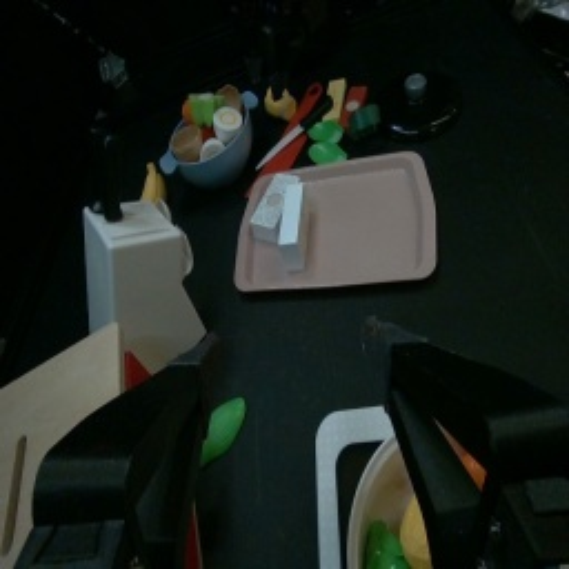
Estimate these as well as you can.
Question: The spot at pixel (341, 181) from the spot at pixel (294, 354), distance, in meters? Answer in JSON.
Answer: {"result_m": 0.179}

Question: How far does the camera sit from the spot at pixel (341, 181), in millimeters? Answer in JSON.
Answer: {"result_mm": 418}

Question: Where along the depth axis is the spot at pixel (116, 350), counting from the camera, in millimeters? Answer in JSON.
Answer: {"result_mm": 246}

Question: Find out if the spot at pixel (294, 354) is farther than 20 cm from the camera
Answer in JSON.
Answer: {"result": true}

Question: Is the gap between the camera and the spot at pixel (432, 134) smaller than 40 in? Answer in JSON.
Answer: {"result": true}

